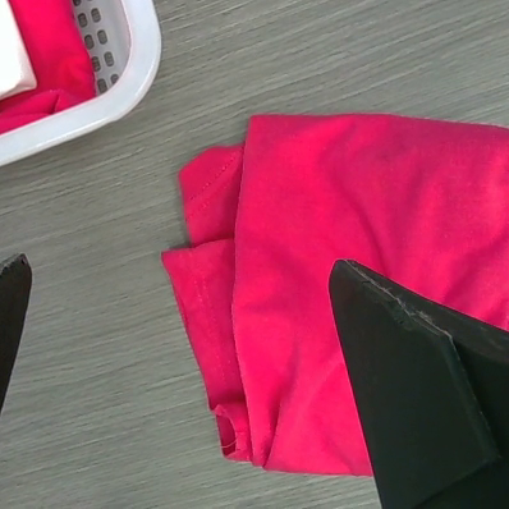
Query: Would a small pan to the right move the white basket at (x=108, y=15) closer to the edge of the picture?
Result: Yes
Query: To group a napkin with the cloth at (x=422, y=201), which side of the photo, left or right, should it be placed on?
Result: Right
